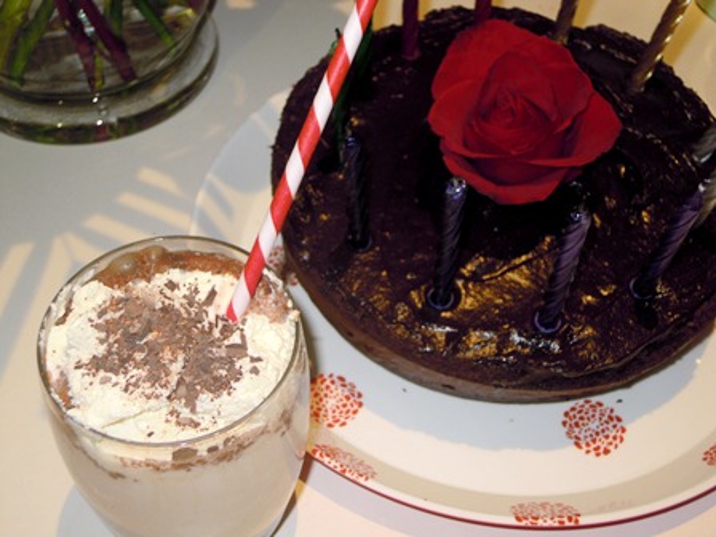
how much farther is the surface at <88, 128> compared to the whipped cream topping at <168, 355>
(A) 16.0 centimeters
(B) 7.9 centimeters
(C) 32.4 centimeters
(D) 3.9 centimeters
(A) 16.0 centimeters
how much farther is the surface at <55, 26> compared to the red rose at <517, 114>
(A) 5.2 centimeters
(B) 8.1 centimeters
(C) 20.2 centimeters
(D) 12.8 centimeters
(B) 8.1 centimeters
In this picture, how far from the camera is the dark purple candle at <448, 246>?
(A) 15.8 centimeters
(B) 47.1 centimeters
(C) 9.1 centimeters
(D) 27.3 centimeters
(B) 47.1 centimeters
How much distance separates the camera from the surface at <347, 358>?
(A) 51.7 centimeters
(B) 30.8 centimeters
(A) 51.7 centimeters
